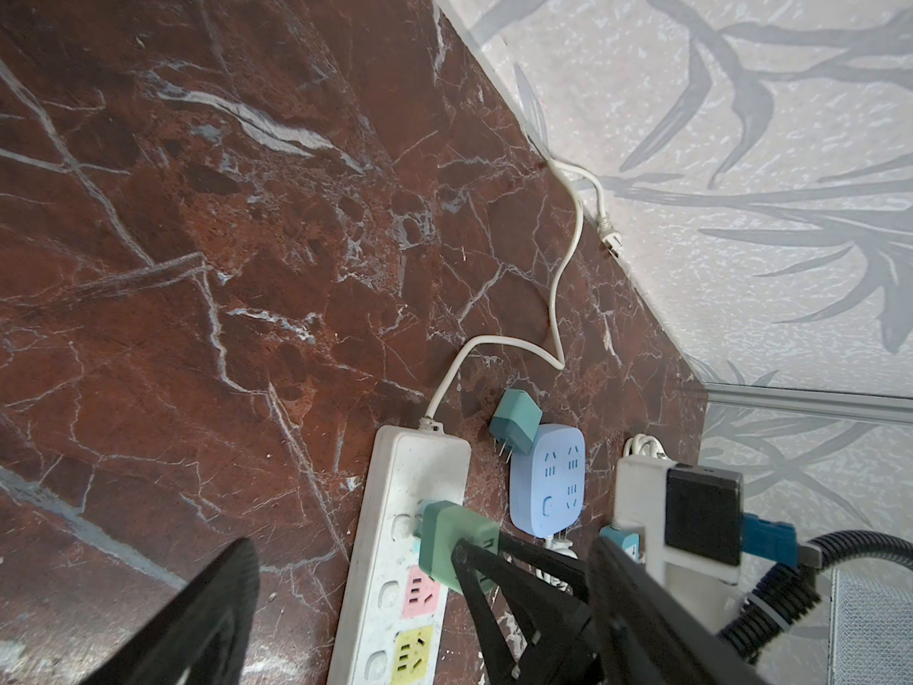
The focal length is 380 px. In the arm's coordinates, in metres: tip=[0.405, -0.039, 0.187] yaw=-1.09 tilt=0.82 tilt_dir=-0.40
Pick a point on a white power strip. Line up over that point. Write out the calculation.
White power strip: pixel (392, 605)
Going straight down, the gripper lands at: (230, 438)
Error right in the image ≈ 0.097 m
Error up in the image ≈ -0.116 m
Image right, in the arm's axes = (cos(yaw), sin(yaw)) = (cos(-1.09), sin(-1.09)) = (0.462, -0.887)
Image up, in the arm's axes = (-sin(yaw), cos(yaw)) = (0.887, 0.462)
Move = error right × image right + error up × image up = 0.097 × (0.462, -0.887) + (-0.116) × (0.887, 0.462) = (-0.058, -0.140) m
New position = tip + move = (0.405, -0.039) + (-0.058, -0.140) = (0.347, -0.179) m
Length of the move = √((-0.058)² + (-0.140)²) = 0.152 m
Lined up already (within 0.02 m)? 0.152 ≥ 0.02, so no
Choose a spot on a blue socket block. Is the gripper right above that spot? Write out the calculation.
Blue socket block: pixel (548, 467)
Going straight down, the gripper lands at: (230, 438)
Error right in the image ≈ 0.284 m
Error up in the image ≈ -0.061 m
Image right, in the arm's axes = (cos(yaw), sin(yaw)) = (cos(-1.09), sin(-1.09)) = (0.462, -0.887)
Image up, in the arm's axes = (-sin(yaw), cos(yaw)) = (0.887, 0.462)
Move = error right × image right + error up × image up = 0.284 × (0.462, -0.887) + (-0.061) × (0.887, 0.462) = (0.077, -0.280) m
New position = tip + move = (0.405, -0.039) + (0.077, -0.280) = (0.482, -0.319) m
Length of the move = √(0.077² + (-0.280)²) = 0.290 m
Lined up (within 0.02 m)? 0.290 ≥ 0.02, so no
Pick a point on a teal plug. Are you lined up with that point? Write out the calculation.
Teal plug: pixel (514, 424)
Going straight down, the gripper lands at: (230, 438)
Error right in the image ≈ 0.234 m
Error up in the image ≈ -0.016 m, after correcting for the viewing angle (in raw pixels, the point is above the landing spot)
Image right, in the arm's axes = (cos(yaw), sin(yaw)) = (cos(-1.09), sin(-1.09)) = (0.462, -0.887)
Image up, in the arm's axes = (-sin(yaw), cos(yaw)) = (0.887, 0.462)
Move = error right × image right + error up × image up = 0.234 × (0.462, -0.887) + (-0.016) × (0.887, 0.462) = (0.094, -0.215) m
New position = tip + move = (0.405, -0.039) + (0.094, -0.215) = (0.499, -0.254) m
Length of the move = √(0.094² + (-0.215)²) = 0.235 m
Lined up (within 0.02 m)? 0.235 ≥ 0.02, so no
